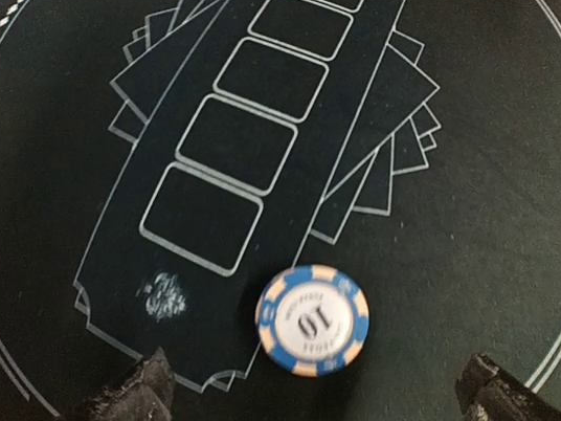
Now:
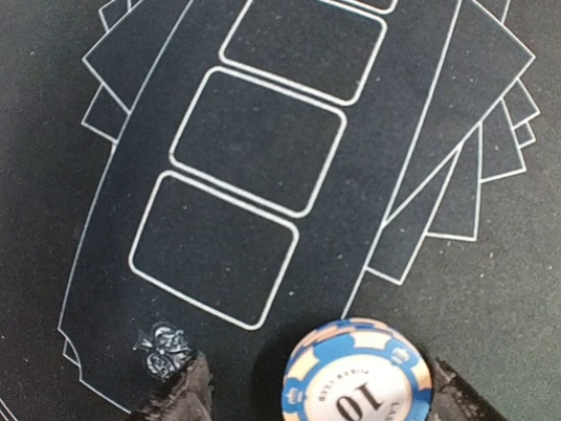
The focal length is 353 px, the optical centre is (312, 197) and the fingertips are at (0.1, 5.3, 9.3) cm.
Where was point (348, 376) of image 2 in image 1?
[307, 300]
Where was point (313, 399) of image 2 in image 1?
[281, 317]
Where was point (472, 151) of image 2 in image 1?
[386, 153]
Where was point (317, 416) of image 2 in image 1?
[284, 331]
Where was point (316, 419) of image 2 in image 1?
[283, 333]
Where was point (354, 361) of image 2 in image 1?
[311, 288]
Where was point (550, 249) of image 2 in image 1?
[451, 223]
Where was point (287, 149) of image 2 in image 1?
[257, 150]
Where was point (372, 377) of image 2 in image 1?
[324, 301]
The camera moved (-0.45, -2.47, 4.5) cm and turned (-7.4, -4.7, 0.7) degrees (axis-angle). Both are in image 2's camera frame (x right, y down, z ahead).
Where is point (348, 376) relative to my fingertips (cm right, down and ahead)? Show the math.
Same point in image 1: (307, 300)
Lens distortion: too large to triangulate
Depth by eye ≈ 8.1 cm
Right of the camera ≈ 0.9 cm
Down from the camera ≈ 4.5 cm
From the fingertips = (right, down, depth) - fingertips = (0.9, 4.5, 8.1) - (0.1, 5.3, 9.3) = (0.8, -0.8, -1.2) cm
Would the fingertips close on that exact spot? maybe
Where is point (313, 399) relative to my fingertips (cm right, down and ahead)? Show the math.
Same point in image 1: (281, 317)
Lens distortion: too large to triangulate
Depth by eye ≈ 8.1 cm
Right of the camera ≈ 0.0 cm
Down from the camera ≈ 5.2 cm
From the fingertips = (right, down, depth) - fingertips = (0.0, 5.2, 8.1) - (0.1, 5.3, 9.3) = (-0.1, -0.1, -1.2) cm
Would the fingertips close on that exact spot? yes
